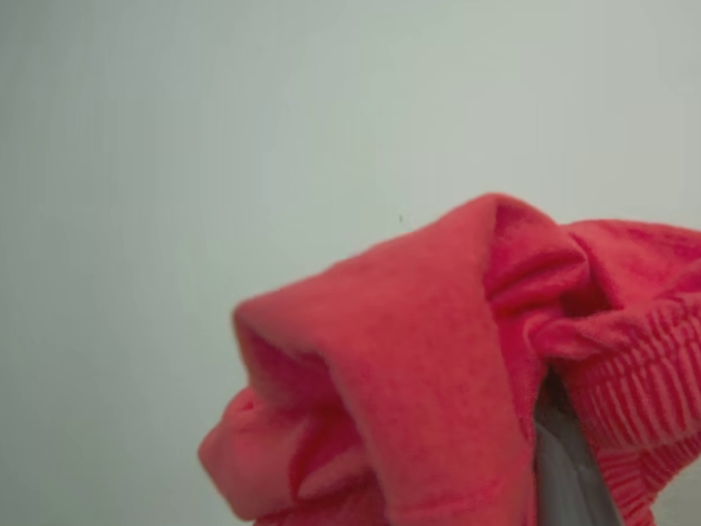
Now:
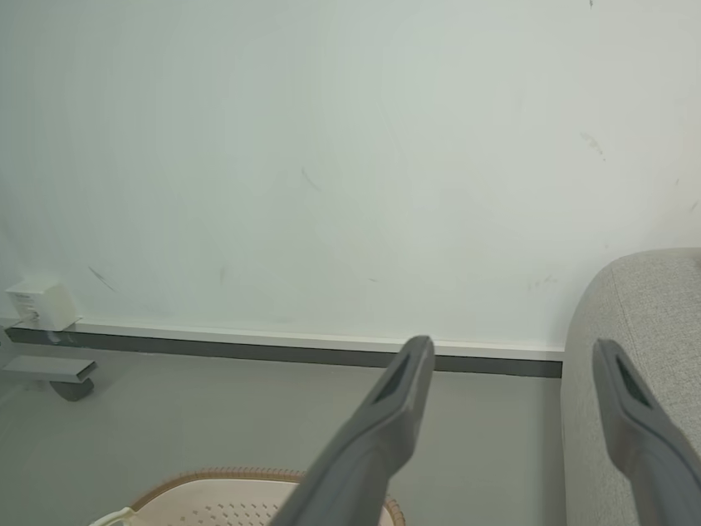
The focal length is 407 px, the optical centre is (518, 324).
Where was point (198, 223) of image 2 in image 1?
out of view
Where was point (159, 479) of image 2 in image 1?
out of view
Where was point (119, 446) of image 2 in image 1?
out of view
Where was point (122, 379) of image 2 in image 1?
out of view
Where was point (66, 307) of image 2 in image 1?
out of view
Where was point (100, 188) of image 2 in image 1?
out of view
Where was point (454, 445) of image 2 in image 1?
out of view
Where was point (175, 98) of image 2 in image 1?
out of view
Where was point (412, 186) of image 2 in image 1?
[221, 387]
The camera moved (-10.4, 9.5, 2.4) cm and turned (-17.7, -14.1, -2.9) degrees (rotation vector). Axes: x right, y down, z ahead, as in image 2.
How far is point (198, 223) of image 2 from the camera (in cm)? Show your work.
Same point in image 1: out of view, so can't triangulate
Depth by eye ≈ 67.2 cm
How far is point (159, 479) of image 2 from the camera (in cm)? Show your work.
Same point in image 1: out of view, so can't triangulate
Depth by eye ≈ 59.3 cm
